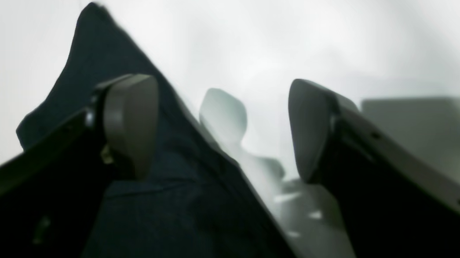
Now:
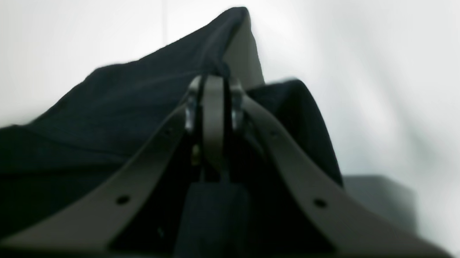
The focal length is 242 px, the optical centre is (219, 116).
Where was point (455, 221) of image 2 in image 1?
out of view
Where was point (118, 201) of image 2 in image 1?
on the gripper
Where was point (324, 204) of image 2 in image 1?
on the gripper
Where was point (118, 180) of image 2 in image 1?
on the gripper
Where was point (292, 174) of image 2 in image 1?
on the gripper
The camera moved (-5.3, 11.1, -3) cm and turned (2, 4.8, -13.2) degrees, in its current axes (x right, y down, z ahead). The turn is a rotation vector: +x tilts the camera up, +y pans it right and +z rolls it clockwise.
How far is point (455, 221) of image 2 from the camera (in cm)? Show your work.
Same point in image 1: out of view, so can't triangulate
Depth: about 13.2 cm
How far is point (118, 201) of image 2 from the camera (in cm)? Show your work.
Same point in image 1: it moves with the camera, so can't triangulate
Depth: about 5.8 cm
